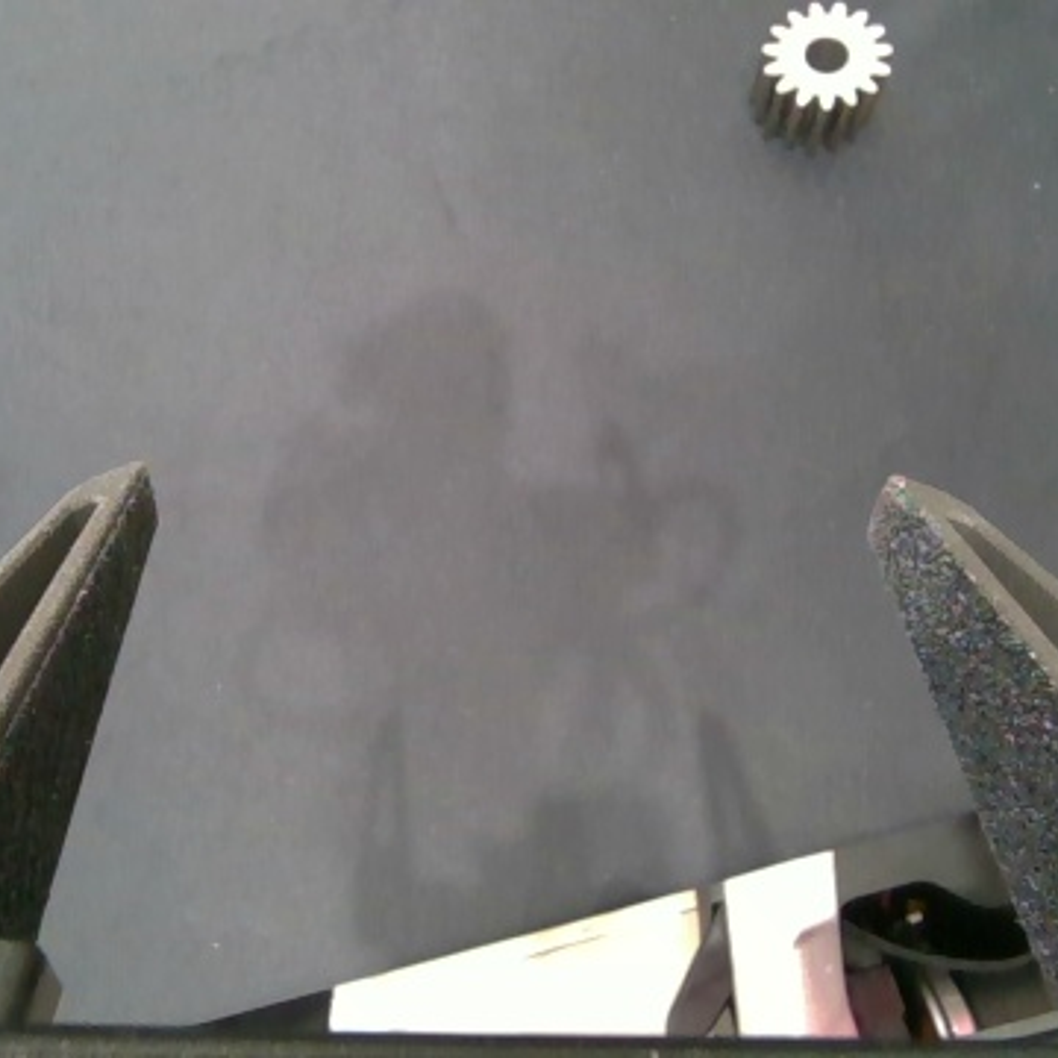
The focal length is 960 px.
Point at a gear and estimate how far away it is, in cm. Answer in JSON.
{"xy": [824, 72], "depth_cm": 33.8}
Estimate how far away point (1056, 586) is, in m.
0.10
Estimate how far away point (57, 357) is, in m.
0.36
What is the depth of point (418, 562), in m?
0.33
